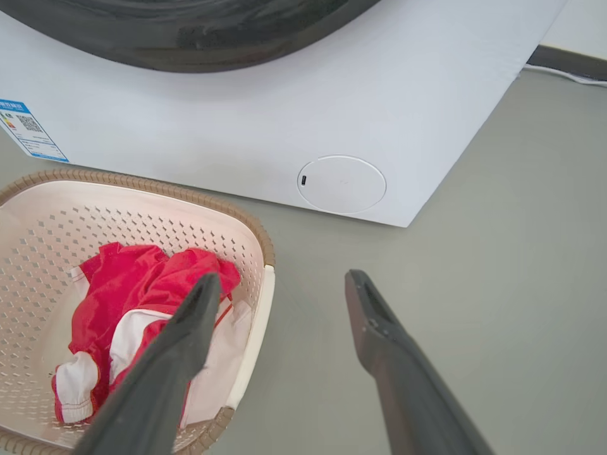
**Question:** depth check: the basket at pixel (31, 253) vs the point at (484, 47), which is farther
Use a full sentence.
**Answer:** From the camera's viewpoint, the farther of the basket at pixel (31, 253) and the point at (484, 47) is the basket at pixel (31, 253).

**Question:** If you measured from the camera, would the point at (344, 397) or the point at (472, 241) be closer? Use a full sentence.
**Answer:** Out of the point at (344, 397) and the point at (472, 241), closest to the camera is the point at (344, 397).

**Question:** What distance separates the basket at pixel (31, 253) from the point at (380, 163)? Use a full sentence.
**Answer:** The straight-line distance between the basket at pixel (31, 253) and the point at (380, 163) is 42.1 centimeters.

